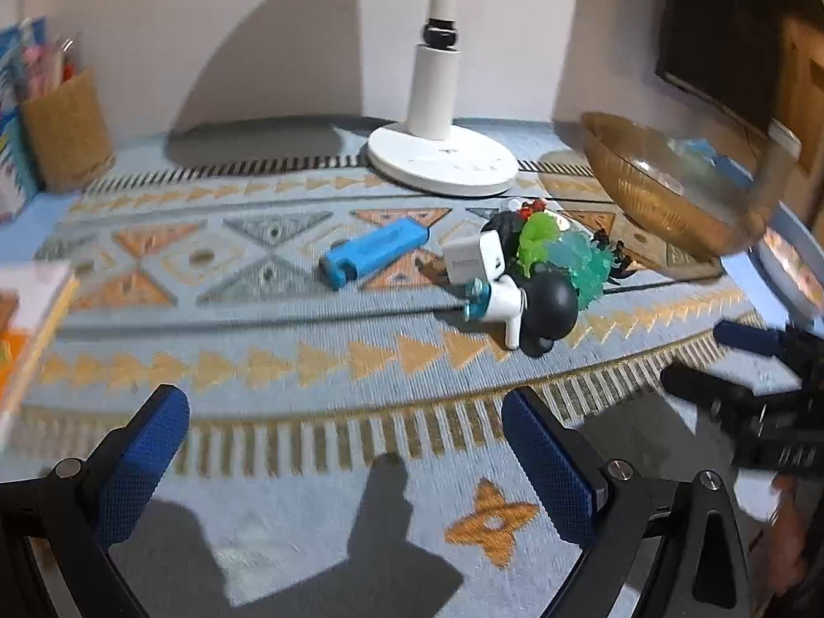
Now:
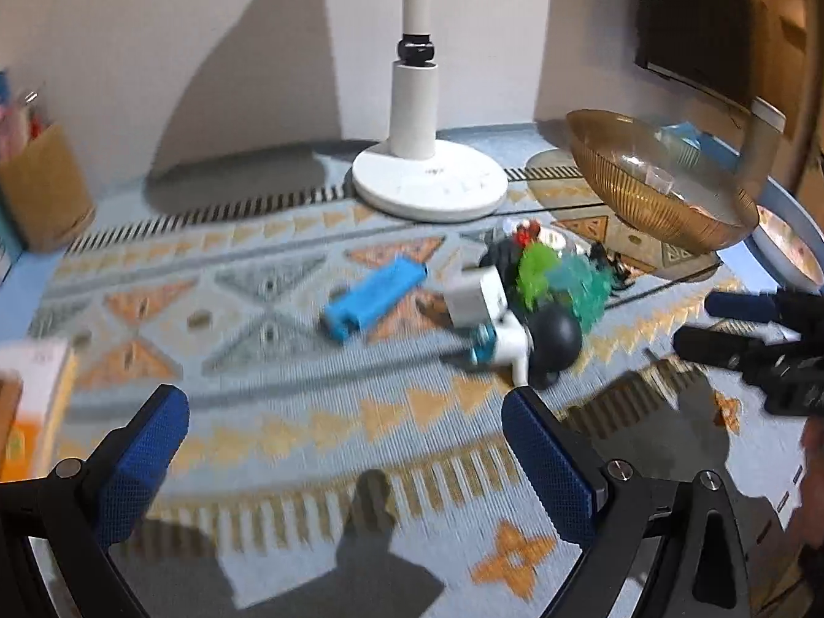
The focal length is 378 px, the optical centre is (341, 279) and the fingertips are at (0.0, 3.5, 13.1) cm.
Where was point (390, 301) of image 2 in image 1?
[389, 256]
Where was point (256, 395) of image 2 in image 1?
[247, 328]
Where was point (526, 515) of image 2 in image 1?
[509, 479]
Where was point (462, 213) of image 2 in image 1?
[471, 189]
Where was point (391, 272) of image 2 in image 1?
[394, 231]
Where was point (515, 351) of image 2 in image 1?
[510, 310]
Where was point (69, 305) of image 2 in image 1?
[77, 238]
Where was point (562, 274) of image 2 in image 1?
[563, 251]
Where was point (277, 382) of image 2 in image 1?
[269, 318]
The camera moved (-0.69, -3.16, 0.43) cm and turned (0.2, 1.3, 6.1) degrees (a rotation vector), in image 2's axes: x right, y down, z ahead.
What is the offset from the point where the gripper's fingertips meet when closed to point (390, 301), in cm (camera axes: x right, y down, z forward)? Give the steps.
In image 1: (389, 256)
Lens distortion: small
Corrected for the turn = (389, 256) rotated by (-0.2, -1.3, -6.1) degrees = (378, 253)
Shift in y = 253 − 301 = -48 px
Pixels from centre = 253 − 279 = -26 px
Depth = (focal length × move down − pixels from centre × move ahead) ÷ shift = (378 × (-3.16) − (-26) × 0.43) ÷ (-48) = (-1194.48 − (-11.18)) ÷ (-48) = -1183.3 ÷ (-48) = 24.7 cm
Right of the camera = (x − centre x) × depth ÷ focal length = (390 − 341) × 24.7 ÷ 378 = 3.2 cm
Down from the camera = (y − centre y) × depth ÷ focal length = (301 − 279) × 24.7 ÷ 378 = 1.4 cm
From the fingertips = (right, down, depth) − fingertips = (3.2, 1.4, 24.7) − (0.0, 3.5, 13.1) = (3.2, -2.1, 11.6) cm
Is that point where the fingertips would close? no
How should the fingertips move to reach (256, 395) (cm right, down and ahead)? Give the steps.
In image 1: (247, 328)
Lens distortion: too large to triangulate
Depth ≈ 20.0 cm
Right of the camera ≈ -4.7 cm
Down from the camera ≈ 6.4 cm
From the fingertips = (right, down, depth) − fingertips = (-4.7, 6.4, 20.0) − (0.0, 3.5, 13.1) = (-4.7, 2.9, 6.9) cm
Is that point where the fingertips would close? no
